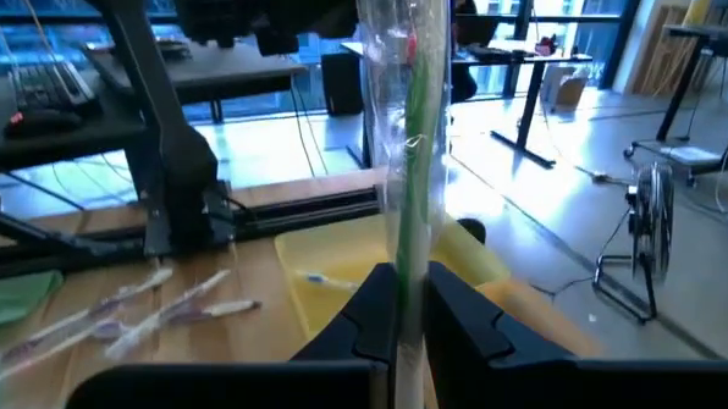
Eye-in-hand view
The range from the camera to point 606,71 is 4.88 m.
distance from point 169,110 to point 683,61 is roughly 5.77 m
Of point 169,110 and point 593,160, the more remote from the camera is point 593,160.
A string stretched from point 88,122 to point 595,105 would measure 4.98 m.
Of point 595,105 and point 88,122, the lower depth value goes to point 88,122.
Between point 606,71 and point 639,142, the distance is 2.17 m.
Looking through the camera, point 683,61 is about 4.44 m away.
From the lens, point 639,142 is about 3.22 m away.
